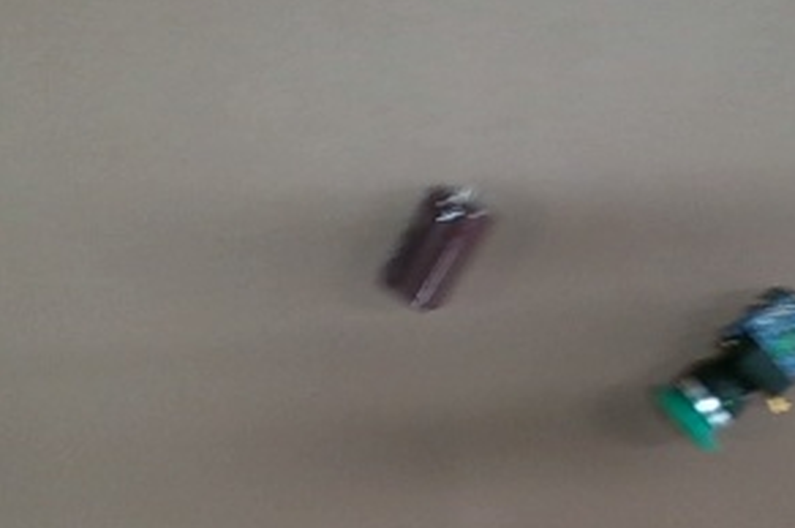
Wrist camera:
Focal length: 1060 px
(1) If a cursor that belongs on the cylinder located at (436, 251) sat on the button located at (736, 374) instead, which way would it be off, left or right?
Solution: right
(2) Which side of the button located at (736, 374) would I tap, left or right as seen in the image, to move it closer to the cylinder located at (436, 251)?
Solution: right
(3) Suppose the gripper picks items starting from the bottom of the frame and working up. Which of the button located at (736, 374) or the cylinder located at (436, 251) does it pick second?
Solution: the cylinder
